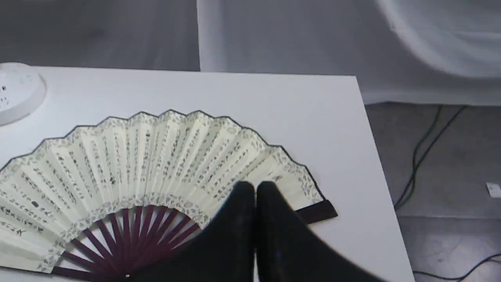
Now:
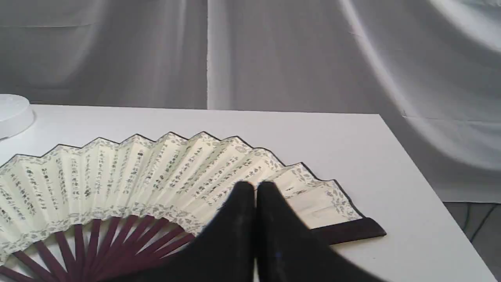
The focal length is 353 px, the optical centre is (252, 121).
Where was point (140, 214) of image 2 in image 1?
[156, 203]
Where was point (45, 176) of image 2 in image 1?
[74, 161]
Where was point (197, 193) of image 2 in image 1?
[198, 182]
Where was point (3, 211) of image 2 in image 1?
[51, 202]
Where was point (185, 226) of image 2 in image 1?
[191, 215]
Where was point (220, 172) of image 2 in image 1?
[215, 158]
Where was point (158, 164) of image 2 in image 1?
[164, 149]
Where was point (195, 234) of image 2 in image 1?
[199, 225]
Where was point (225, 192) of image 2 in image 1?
[220, 179]
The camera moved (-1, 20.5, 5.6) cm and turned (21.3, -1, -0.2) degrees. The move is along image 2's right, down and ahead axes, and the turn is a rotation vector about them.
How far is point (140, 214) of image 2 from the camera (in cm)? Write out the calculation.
Match in image 1: (156, 203)
Lens distortion: small
Corrected for the turn = (156, 203) rotated by (-21.3, 1, 0.2) degrees = (146, 361)
Disparity in y = 361 - 214 = 147 px
Pixels from centre = 361 - 121 = 240 px
Depth = (focal length * move down - pixels from centre * move ahead) / disparity = (353 * 20.5 - 240 * 5.6) / 147 = (7236.5 - 1344) / 147 = 5892.5 / 147 = 40.1 cm
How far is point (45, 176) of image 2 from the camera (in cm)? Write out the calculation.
Match in image 1: (74, 161)
Lens distortion: small
Corrected for the turn = (74, 161) rotated by (-21.3, 1, 0.2) degrees = (60, 305)
Disparity in y = 305 - 176 = 129 px
Pixels from centre = 305 - 121 = 184 px
Depth = (focal length * move down - pixels from centre * move ahead) / disparity = (353 * 20.5 - 184 * 5.6) / 129 = (7236.5 - 1030.4) / 129 = 6206.1 / 129 = 48.1 cm
